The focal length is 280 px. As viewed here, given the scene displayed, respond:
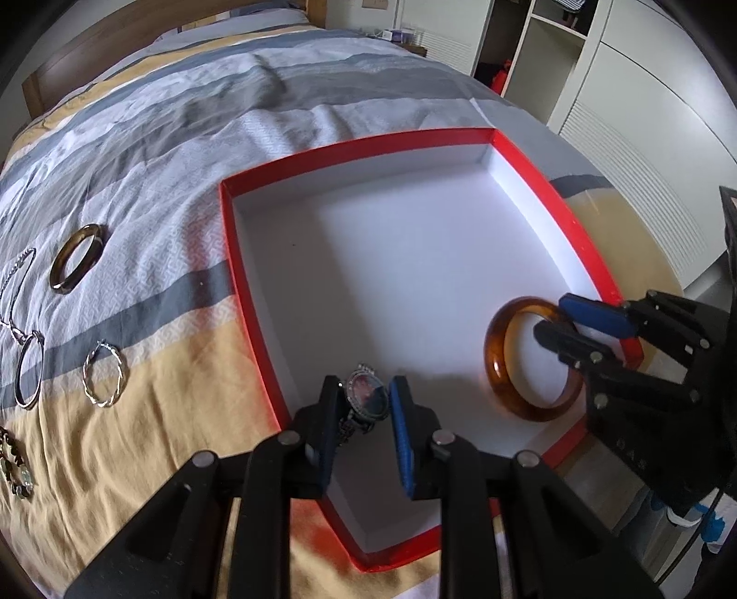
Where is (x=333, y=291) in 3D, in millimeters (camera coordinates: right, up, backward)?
(-17, 10, -152)

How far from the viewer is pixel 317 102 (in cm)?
25.1

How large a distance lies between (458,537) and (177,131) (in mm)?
384

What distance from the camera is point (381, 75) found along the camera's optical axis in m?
0.321

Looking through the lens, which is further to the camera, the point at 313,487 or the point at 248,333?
the point at 248,333

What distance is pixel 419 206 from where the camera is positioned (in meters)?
0.183

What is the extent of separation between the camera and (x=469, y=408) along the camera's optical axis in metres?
0.133

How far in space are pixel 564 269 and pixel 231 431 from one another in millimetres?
234

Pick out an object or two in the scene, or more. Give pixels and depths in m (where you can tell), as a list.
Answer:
- silver watch (366, 399): 0.107 m
- plain silver hoop (30, 369)
- brown bangle (76, 265)
- red-rimmed white box (244, 300): 0.113 m
- twisted silver hoop (104, 373)
- chain (12, 286)

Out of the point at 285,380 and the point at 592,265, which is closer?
the point at 285,380

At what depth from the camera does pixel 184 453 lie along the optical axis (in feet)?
0.338

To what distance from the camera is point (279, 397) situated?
4.21 inches

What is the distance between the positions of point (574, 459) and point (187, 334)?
8.87 inches

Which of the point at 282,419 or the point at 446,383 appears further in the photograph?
the point at 446,383

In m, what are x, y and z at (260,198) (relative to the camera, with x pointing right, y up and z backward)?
(-0.063, 0.068, -0.154)

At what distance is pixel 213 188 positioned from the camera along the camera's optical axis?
171 millimetres

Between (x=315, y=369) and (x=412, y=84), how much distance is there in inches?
15.80

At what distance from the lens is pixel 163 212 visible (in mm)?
163
